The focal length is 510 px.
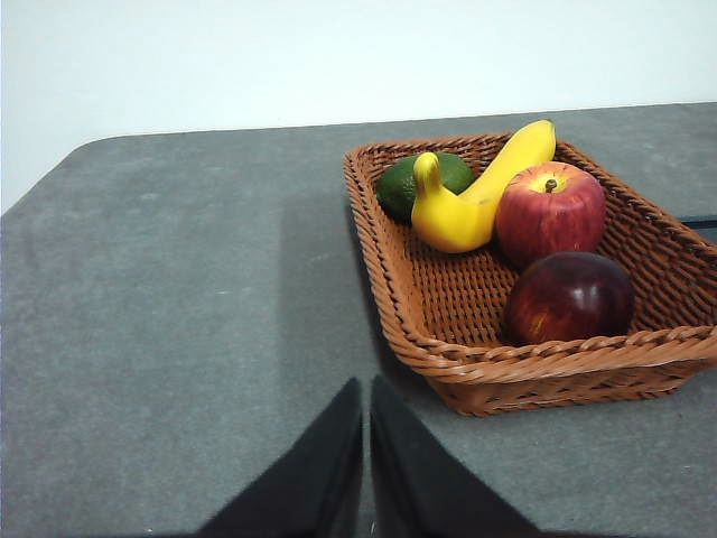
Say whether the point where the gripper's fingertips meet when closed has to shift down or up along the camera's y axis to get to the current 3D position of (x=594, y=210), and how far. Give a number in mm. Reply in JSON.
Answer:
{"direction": "up", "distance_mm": 67}

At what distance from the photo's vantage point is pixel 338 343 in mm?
318

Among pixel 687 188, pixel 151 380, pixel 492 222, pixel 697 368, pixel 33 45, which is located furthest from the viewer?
pixel 33 45

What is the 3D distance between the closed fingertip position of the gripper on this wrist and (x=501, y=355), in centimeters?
10.9

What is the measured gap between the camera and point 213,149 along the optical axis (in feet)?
2.060

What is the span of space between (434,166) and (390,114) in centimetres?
43.0

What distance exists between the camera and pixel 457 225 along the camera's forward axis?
341mm

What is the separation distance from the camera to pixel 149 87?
0.646 m

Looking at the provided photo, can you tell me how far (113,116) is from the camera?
0.658m

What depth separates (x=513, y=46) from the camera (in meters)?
0.681

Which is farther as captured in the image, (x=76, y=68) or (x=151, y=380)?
(x=76, y=68)

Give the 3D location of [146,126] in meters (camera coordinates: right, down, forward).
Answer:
(-0.290, -0.189, 0.671)

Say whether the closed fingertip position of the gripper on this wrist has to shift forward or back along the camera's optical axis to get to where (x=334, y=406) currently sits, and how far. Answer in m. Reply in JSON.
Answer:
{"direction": "back", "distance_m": 0.018}

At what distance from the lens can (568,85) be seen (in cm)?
72.3

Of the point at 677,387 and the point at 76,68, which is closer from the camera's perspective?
the point at 677,387

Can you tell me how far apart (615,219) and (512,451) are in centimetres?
18.9

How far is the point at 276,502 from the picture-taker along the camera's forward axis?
73 mm

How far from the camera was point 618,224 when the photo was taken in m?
0.348

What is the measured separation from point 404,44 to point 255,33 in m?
0.188

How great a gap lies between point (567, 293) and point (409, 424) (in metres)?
0.186

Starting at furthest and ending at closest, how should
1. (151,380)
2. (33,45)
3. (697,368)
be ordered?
1. (33,45)
2. (151,380)
3. (697,368)

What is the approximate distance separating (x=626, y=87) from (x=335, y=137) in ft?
1.415

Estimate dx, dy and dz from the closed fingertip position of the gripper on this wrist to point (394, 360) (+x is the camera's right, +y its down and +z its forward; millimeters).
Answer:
(16, 25, 181)

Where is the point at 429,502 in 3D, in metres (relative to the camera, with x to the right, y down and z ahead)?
(0.009, 0.033, 0.073)

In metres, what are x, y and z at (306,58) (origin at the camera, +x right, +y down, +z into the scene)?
(-0.077, -0.270, 0.652)

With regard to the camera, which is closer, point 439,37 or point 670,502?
point 670,502

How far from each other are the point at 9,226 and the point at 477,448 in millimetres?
448
